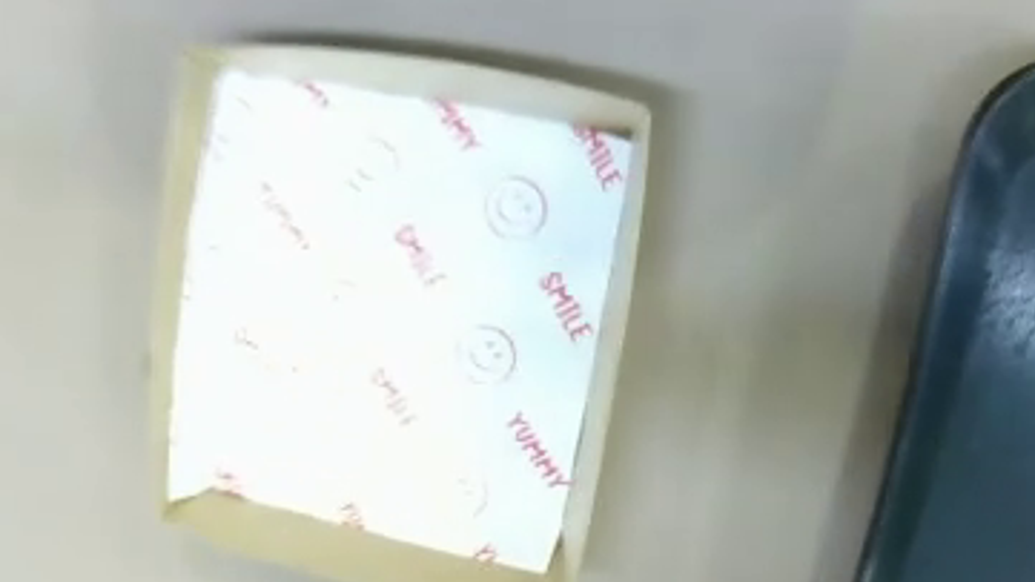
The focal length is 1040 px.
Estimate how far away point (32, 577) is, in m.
0.360
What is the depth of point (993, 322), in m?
0.264
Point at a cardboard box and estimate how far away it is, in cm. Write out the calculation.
Location: (334, 543)
Edge pixels: (159, 286), (617, 363)
Size in the image = sqrt((617 - 159)**2 + (363 - 286)**2) = 464 px
Physical size ~ 13.5 cm
Depth = focal length * physical size / size in the image = 1040 * 13.5 / 464 = 30.3 cm
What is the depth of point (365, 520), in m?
0.321
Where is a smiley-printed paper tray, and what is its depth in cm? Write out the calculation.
Location: (399, 233)
Edge pixels: (155, 290), (617, 361)
Size in the image = sqrt((617 - 155)**2 + (361 - 290)**2) = 467 px
Physical size ~ 13.6 cm
Depth = focal length * physical size / size in the image = 1040 * 13.6 / 467 = 30.3 cm
